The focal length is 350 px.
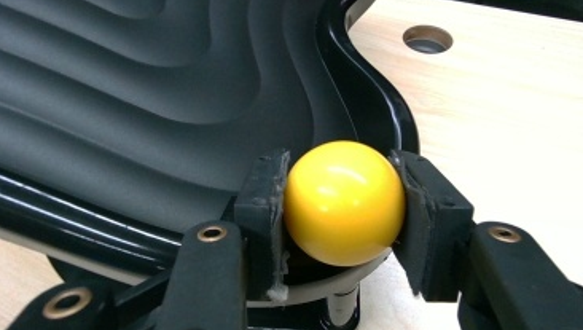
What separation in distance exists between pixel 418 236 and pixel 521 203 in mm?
196

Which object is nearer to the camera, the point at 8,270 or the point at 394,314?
the point at 394,314

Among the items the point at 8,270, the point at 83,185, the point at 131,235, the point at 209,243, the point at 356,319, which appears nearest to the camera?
the point at 209,243

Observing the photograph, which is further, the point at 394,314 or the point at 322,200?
the point at 394,314

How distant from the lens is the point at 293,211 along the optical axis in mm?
89

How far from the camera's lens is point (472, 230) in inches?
2.86

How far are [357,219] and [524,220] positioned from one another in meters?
0.20

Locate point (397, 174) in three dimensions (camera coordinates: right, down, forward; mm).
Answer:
(29, 3, 94)

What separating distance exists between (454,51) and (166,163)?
301mm

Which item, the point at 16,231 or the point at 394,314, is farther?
the point at 394,314

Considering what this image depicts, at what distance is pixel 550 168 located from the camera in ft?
0.80

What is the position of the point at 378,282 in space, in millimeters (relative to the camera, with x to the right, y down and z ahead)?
(52, 71, 207)

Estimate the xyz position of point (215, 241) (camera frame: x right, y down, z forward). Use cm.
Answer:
(-1.5, 1.5, 7.0)

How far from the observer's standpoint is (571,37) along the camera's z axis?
0.33 m

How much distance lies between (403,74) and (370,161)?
254 millimetres

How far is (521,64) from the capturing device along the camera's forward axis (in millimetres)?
309

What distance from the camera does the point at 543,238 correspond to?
0.701 ft

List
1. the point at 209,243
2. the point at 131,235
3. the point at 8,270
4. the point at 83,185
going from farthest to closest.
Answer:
the point at 8,270, the point at 83,185, the point at 131,235, the point at 209,243

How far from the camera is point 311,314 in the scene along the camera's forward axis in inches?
7.23

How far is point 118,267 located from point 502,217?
0.748 ft

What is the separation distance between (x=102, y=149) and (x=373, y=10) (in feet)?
1.12

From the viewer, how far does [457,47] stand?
0.33 metres

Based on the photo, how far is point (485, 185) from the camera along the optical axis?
23.9 cm
